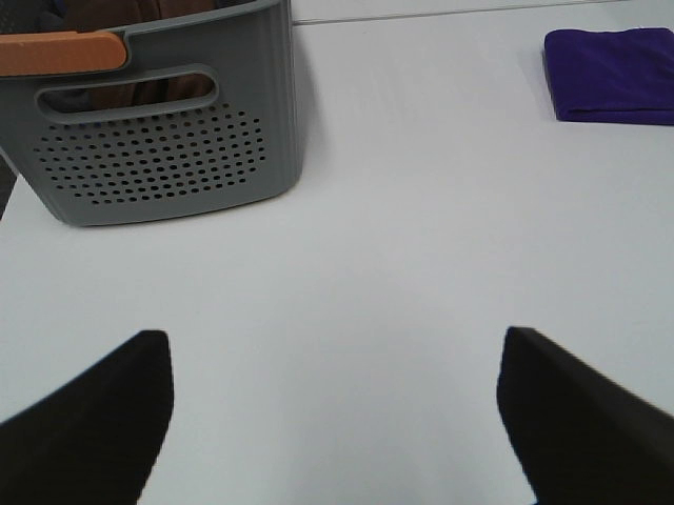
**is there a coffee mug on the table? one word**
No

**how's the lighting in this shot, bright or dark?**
Bright

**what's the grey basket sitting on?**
The grey basket is sitting on a white tabletop.

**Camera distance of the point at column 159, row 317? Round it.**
Somewhere near 42 cm.

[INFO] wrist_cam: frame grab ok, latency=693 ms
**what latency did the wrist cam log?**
693 ms

